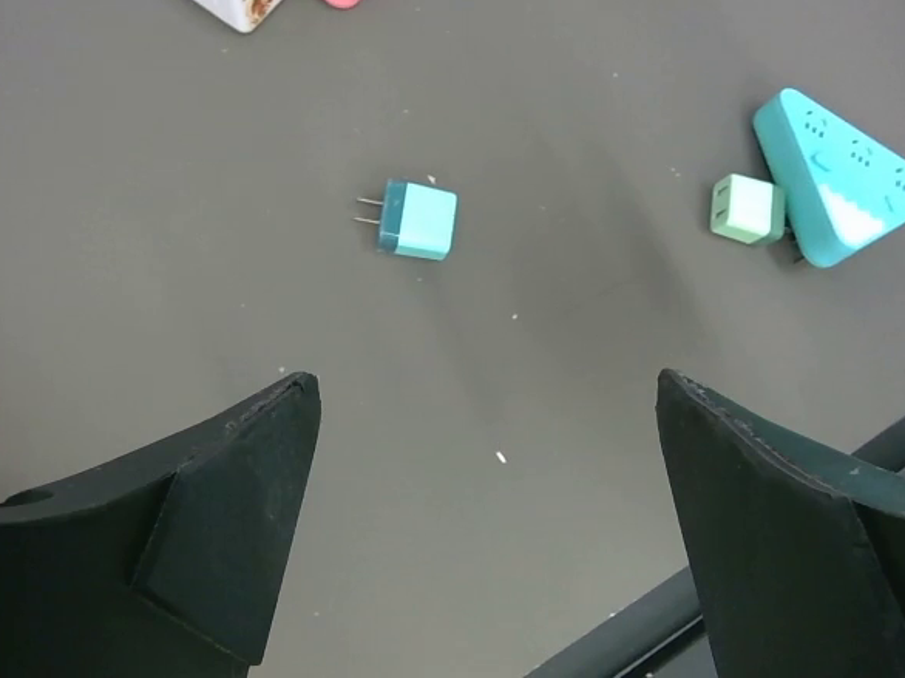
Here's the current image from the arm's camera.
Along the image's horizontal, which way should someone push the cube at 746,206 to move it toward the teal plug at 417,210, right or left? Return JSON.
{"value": "left"}

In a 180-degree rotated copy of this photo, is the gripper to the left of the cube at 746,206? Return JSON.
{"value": "no"}

